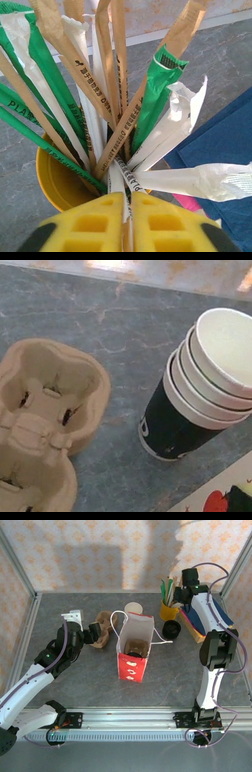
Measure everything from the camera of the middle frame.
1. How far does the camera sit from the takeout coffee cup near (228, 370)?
Approx. 12.4 in
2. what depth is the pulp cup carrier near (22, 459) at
Approx. 12.6 in
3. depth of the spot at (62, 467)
Approx. 12.5 in
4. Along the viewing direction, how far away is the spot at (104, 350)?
Approx. 19.8 in
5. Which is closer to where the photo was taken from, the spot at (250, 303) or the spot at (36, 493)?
The spot at (36, 493)
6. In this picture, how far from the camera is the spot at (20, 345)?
Approx. 14.6 in
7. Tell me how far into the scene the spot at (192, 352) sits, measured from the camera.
Approx. 12.9 in
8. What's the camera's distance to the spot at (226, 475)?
Approx. 11.7 in
